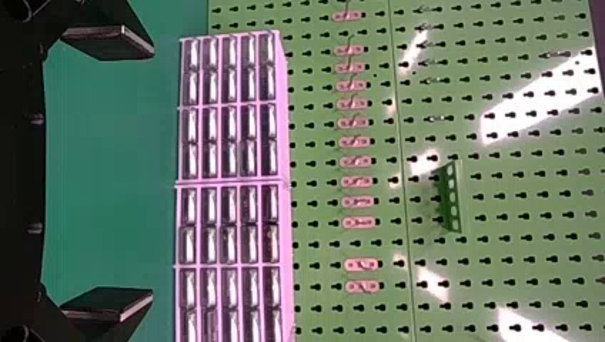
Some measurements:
Estimate the camera's range to pixel 557,26. Use inches.
I'd say 30.4in.
How far is pixel 414,178 from where the picture was taken in inches?
30.3in, roughly.
Estimate how far from the lens pixel 131,198 is. Use inches.
Somewhere near 19.4in.
what is distance between pixel 220,148 and pixel 414,178
Use inches.
My estimate is 18.6in.
